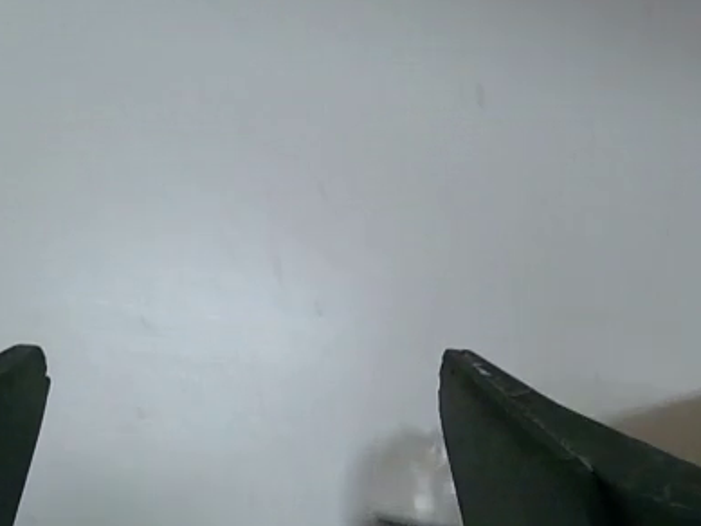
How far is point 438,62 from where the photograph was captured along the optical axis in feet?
1.723

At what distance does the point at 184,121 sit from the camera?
446 millimetres

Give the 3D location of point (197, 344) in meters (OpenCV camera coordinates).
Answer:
(-0.088, 0.047, 0.397)

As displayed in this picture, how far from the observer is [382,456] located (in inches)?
16.04

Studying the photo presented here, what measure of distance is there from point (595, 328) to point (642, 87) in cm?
21.2

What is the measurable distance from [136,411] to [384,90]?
27.6 centimetres

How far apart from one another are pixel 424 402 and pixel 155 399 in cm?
15.8

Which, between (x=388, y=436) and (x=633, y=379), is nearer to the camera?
(x=388, y=436)

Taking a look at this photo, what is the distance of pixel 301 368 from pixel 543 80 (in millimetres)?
295

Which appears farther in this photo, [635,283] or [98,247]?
[635,283]

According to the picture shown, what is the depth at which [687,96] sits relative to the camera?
588mm

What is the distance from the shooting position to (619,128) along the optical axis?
553 millimetres

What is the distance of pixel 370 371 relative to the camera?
0.423 metres

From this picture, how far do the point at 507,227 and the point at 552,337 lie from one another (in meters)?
0.078

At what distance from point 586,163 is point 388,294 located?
0.629ft

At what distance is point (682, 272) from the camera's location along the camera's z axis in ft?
1.711

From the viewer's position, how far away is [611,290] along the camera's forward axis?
1.632 ft

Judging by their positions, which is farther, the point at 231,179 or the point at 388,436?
the point at 231,179

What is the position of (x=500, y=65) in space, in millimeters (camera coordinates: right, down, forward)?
(109, -145, 542)

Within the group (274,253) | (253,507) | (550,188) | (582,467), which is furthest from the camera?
(550,188)

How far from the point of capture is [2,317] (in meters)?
0.369

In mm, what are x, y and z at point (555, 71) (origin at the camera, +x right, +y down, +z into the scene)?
(152, -144, 556)

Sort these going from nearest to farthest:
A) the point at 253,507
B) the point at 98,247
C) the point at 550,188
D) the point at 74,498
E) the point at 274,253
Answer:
1. the point at 74,498
2. the point at 253,507
3. the point at 98,247
4. the point at 274,253
5. the point at 550,188
